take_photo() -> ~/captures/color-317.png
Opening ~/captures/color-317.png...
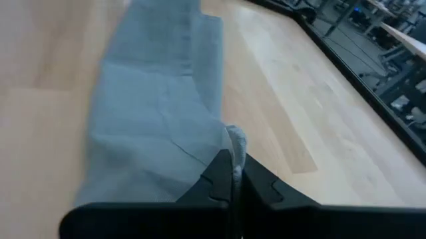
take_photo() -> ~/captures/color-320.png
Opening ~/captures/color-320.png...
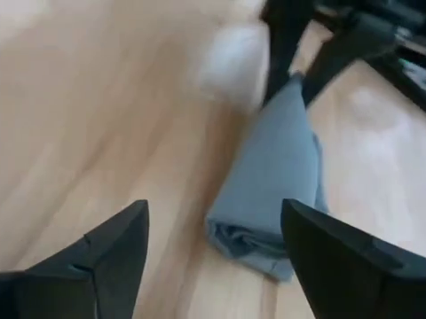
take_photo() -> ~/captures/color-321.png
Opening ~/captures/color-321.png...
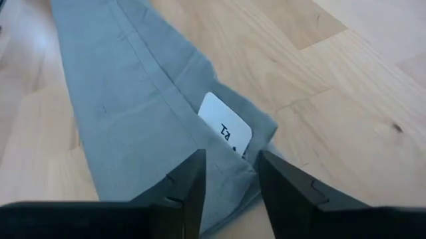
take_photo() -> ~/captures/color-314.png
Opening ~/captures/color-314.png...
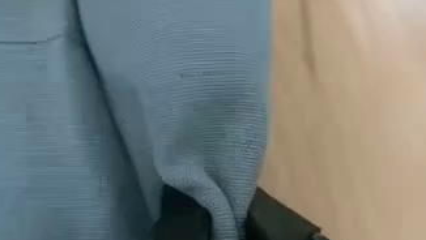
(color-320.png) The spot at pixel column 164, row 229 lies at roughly 143 millimeters from the camera.
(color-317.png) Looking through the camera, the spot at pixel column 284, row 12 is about 712 millimeters away.
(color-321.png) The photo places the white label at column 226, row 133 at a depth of 156 millimeters.
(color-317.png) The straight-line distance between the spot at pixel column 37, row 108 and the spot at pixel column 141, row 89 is 94 millimeters.
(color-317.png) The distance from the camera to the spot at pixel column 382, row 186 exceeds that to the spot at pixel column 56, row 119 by 130 millimeters.
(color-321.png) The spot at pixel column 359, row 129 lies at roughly 137 millimeters from the camera.
